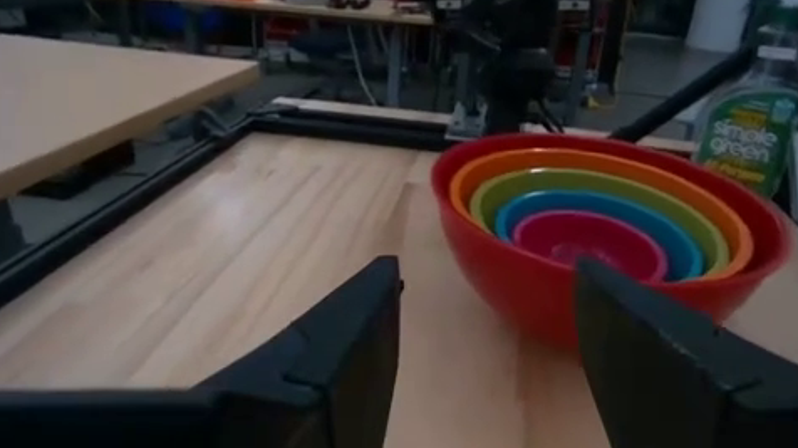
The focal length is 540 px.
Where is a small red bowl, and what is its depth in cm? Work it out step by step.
Position in the image: (562, 235)
Opposite edges: (519, 226), (666, 258)
Apparent span = √((666 - 519)² + (258 - 226)²) = 150 px
True span ≈ 11.6 cm
Distance = focal length · true span / apparent span = 540 · 11.6 / 150 = 41.8 cm
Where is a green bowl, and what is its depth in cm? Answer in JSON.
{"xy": [542, 178], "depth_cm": 48.6}
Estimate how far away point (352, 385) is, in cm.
6.6
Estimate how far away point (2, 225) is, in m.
0.88
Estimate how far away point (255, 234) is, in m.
0.53
